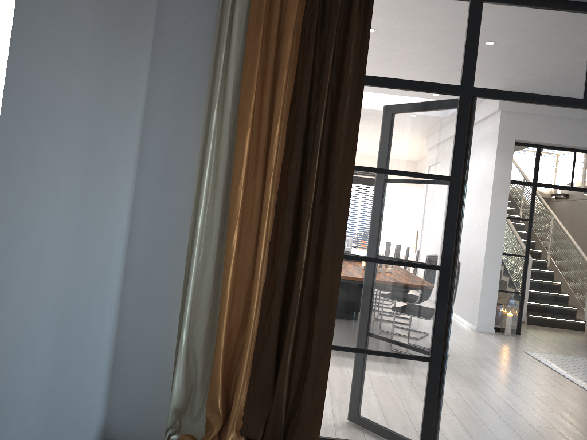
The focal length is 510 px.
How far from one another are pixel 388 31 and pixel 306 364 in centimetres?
191

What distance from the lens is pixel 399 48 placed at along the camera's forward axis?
293 cm

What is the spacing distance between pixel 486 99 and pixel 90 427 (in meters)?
6.90

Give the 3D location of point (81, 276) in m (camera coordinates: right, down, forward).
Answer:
(-0.92, 0.30, 2.20)

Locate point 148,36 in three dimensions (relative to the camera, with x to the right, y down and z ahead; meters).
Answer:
(-0.76, -0.89, 2.68)

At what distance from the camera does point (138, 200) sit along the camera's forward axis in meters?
2.73

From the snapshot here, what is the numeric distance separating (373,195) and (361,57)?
78 centimetres

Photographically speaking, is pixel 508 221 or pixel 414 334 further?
pixel 508 221

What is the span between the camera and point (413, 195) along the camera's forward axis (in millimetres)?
2910

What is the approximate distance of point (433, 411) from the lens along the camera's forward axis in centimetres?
287

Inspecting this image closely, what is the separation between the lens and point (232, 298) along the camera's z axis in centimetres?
260

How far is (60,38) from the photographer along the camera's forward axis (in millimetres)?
1797

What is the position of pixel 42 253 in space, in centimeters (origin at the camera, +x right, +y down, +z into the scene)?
(-91, 17, 185)

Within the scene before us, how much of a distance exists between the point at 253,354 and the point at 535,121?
19.7ft

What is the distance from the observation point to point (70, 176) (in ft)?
6.55

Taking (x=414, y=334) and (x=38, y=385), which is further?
(x=414, y=334)

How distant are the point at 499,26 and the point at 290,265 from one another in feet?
5.97

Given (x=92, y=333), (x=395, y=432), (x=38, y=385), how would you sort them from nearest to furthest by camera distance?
1. (x=38, y=385)
2. (x=92, y=333)
3. (x=395, y=432)

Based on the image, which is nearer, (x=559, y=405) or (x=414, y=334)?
(x=414, y=334)

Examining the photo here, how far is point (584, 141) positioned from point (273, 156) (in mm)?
6074

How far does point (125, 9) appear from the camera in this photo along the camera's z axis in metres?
2.34

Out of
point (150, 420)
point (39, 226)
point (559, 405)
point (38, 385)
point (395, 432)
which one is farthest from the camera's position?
point (559, 405)

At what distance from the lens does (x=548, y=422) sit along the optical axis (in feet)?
12.3
